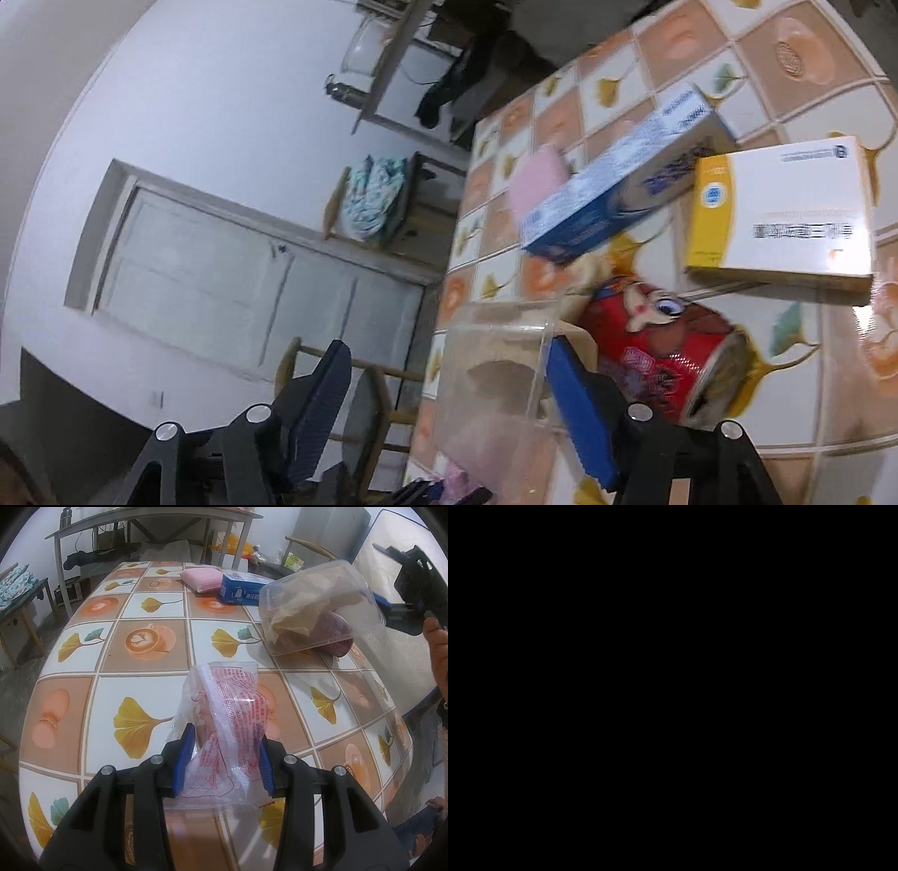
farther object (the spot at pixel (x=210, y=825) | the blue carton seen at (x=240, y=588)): The blue carton seen at (x=240, y=588)
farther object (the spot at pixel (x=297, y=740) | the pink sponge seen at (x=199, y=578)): The pink sponge seen at (x=199, y=578)
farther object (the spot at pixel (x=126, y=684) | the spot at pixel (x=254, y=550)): The spot at pixel (x=254, y=550)
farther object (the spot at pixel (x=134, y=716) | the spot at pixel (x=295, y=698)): The spot at pixel (x=295, y=698)
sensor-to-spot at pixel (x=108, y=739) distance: 10.5 centimeters
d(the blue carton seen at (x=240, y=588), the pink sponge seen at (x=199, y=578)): 7.7 centimeters
